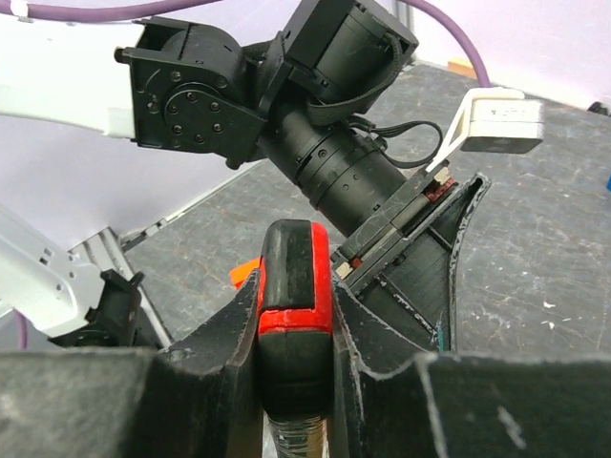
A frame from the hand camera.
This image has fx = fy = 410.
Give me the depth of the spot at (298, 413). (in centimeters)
about 9.0 cm
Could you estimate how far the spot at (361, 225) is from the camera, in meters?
about 0.258 m
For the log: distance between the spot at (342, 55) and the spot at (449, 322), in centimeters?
about 15.9 cm
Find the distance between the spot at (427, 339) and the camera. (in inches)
about 8.9 in
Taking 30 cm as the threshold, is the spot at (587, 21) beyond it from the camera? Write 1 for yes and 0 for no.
1
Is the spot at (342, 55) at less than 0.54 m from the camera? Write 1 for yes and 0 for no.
1
